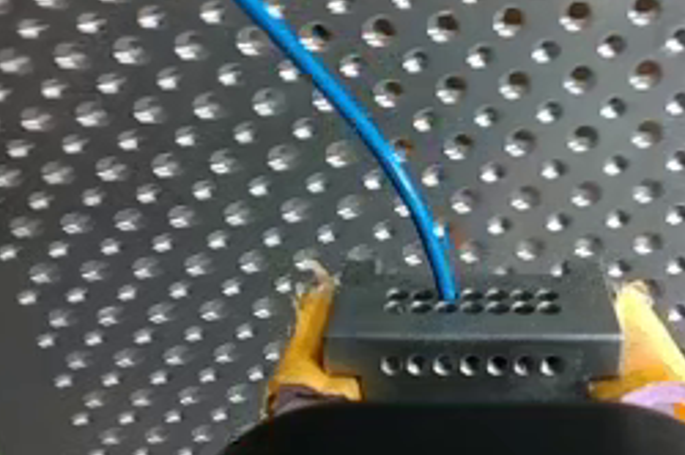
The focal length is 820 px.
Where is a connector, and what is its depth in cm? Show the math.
Pixel: (472, 330)
Opposite edges: (324, 333), (620, 333)
Apparent span = 620 − 324 = 296 px
Actual span ≈ 4.3 cm
Depth = focal length × actual span / apparent span = 820 × 4.3 / 296 = 11.9 cm
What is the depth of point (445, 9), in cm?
24.8
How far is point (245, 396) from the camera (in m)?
0.331
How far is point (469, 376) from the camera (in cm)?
12.0
